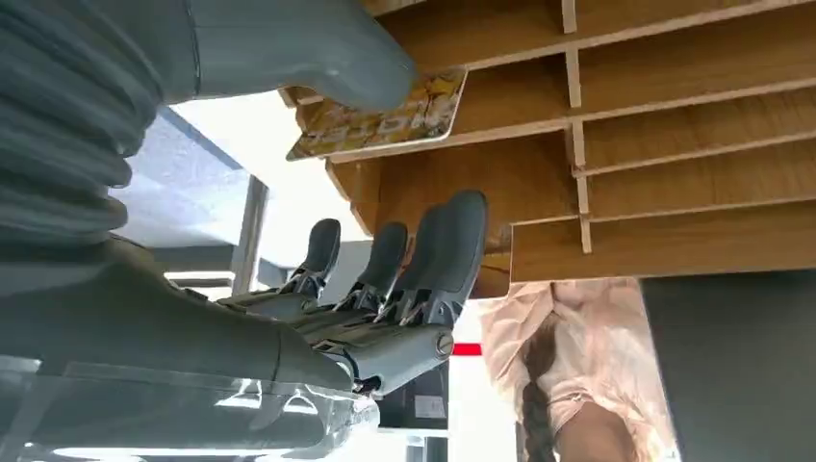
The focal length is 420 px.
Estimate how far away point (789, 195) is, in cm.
15.4
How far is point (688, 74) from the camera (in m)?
0.137
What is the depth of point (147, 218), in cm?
243.4
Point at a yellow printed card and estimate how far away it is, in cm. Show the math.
Pixel: (385, 119)
Endpoints: (301, 135), (459, 101)
Apparent size = sqrt((459 - 301)^2 + (135 - 101)^2) = 162 px
True size: about 5.5 cm
Distance = focal length * true size / apparent size = 420 * 5.5 / 162 = 14.3 cm
